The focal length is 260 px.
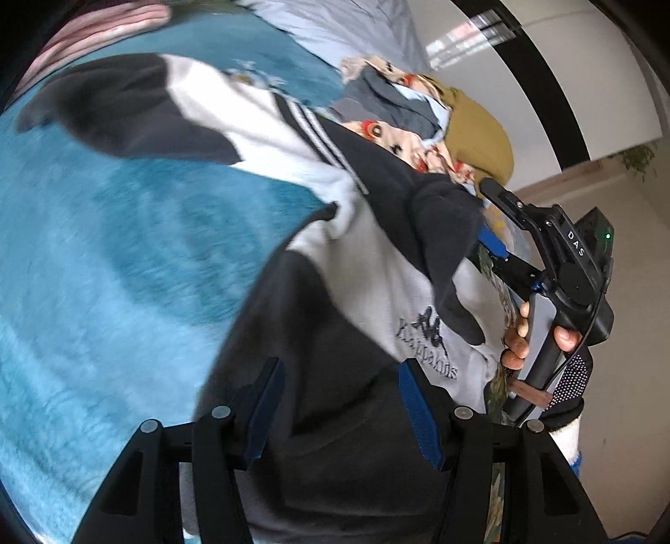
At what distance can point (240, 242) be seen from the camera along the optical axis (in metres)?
0.173

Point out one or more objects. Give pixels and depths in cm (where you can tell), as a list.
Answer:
- blue bedcover [105,251]
- black-and-white sweatshirt [344,268]: 21.6 cm

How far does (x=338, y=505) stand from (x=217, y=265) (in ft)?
0.636

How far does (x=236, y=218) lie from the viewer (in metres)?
0.175

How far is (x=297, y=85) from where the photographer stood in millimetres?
281

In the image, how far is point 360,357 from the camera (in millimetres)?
201

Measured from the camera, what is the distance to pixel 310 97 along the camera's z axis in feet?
0.954

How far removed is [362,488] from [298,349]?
127 mm

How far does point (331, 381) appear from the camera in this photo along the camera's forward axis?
177 millimetres

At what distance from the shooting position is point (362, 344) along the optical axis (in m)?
0.207

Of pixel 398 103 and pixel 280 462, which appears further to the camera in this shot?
pixel 398 103

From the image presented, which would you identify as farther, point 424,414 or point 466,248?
point 466,248

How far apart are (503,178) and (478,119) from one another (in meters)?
0.137

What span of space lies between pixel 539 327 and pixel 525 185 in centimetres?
187.0

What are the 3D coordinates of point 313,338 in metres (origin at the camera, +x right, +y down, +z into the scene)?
(-0.017, 0.029, 0.170)

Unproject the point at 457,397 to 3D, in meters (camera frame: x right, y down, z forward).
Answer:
(0.155, 0.135, 0.294)

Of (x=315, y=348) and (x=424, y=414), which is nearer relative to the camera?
(x=424, y=414)

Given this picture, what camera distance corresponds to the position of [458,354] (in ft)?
1.057
